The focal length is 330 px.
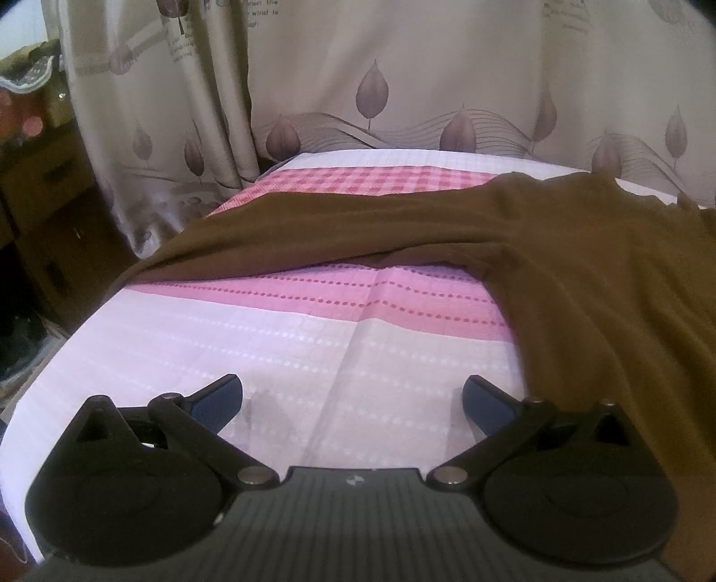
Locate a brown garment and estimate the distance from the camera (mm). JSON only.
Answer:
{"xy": [559, 277], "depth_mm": 175}

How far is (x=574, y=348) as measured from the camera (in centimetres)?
13.6

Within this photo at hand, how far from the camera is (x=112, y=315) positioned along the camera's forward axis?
0.223 metres

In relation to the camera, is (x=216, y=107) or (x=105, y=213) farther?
(x=105, y=213)

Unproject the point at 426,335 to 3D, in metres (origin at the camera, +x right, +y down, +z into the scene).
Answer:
(0.038, 0.019, 0.179)

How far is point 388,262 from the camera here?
0.228m

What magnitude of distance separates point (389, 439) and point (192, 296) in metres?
0.179

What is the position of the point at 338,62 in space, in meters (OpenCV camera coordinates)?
(-0.028, -0.356, 0.402)

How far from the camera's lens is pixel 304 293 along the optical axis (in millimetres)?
218

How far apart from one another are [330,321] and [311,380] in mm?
42

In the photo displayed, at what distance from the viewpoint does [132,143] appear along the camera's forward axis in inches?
22.77

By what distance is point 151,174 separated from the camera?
634 mm

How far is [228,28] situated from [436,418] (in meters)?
0.553

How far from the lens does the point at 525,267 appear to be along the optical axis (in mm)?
182

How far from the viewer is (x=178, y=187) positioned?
2.180 feet

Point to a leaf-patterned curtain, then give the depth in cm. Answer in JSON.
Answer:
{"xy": [402, 89], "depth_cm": 42.2}

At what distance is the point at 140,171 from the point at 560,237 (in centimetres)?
82.4

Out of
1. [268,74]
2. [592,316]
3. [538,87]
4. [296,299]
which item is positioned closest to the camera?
[592,316]

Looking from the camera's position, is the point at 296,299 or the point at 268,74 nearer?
the point at 296,299
